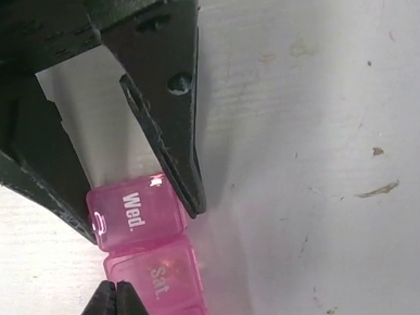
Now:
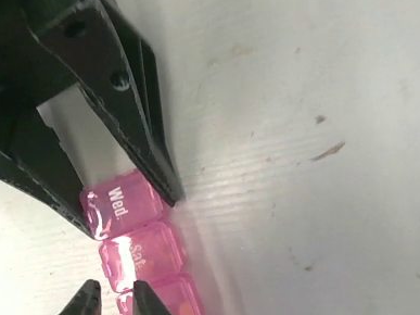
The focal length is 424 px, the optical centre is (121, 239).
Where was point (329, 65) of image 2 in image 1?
[402, 89]
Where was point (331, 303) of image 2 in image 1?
out of view
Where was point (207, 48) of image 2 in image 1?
[261, 39]
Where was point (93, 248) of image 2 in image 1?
[90, 255]
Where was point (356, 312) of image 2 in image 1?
out of view
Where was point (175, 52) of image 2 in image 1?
[220, 36]
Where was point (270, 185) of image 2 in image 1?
[306, 216]
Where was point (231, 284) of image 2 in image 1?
out of view
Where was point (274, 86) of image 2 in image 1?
[332, 102]
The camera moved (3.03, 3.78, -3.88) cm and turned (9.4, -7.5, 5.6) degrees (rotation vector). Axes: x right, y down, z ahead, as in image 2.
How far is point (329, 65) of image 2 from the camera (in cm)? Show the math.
In image 1: (402, 89)
Lens distortion: too large to triangulate
Estimated depth ≈ 20.0 cm
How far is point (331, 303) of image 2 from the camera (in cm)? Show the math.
In image 1: out of view, so can't triangulate
Estimated depth ≈ 20.6 cm
